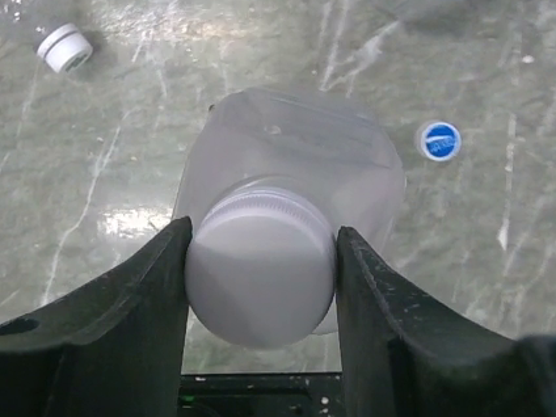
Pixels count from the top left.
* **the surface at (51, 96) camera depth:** 38cm
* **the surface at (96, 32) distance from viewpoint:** 37cm
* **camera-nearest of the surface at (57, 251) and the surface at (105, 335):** the surface at (105, 335)
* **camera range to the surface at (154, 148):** 39cm
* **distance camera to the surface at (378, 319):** 8cm
